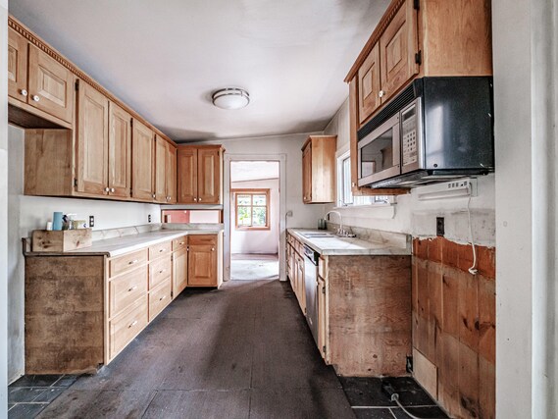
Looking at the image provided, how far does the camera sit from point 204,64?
7.43 ft

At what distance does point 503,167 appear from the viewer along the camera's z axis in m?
1.15

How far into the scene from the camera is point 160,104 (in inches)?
120

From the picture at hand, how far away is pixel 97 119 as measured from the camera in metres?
2.18

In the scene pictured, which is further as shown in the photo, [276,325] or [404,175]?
[276,325]

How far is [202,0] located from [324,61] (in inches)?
46.8

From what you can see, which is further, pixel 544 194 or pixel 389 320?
pixel 389 320

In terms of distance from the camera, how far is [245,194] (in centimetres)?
795

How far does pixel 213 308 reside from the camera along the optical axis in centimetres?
321

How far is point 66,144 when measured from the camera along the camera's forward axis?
6.14ft

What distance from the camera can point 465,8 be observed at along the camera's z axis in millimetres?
1228

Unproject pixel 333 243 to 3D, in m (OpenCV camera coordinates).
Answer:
(0.47, 0.30, 2.32)

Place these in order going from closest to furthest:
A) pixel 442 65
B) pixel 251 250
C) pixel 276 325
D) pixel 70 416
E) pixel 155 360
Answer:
pixel 442 65
pixel 70 416
pixel 155 360
pixel 276 325
pixel 251 250

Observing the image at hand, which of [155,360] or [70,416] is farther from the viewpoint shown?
[155,360]

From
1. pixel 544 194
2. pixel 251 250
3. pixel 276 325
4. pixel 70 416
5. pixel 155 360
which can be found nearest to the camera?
pixel 544 194

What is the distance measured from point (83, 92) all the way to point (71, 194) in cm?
82

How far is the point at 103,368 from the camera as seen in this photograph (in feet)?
6.27

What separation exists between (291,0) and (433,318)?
2175 mm

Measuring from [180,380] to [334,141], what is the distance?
130 inches

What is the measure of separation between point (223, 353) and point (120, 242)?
1.41 meters

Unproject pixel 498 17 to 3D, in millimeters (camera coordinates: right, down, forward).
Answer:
(925, -814, 1162)

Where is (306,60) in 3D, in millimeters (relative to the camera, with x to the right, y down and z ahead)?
(235, -1321, 2334)

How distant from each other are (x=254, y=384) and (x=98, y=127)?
2.43 m
